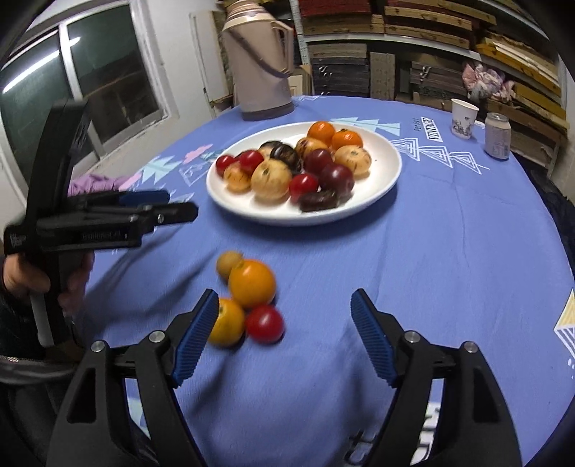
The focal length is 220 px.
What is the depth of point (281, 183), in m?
0.235
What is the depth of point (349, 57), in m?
1.008
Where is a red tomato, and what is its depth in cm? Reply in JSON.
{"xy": [265, 323], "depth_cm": 14.0}
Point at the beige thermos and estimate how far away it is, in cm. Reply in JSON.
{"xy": [261, 61], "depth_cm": 41.8}
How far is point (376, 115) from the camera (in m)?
0.468
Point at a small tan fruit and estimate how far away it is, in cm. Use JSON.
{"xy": [228, 262], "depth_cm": 18.1}
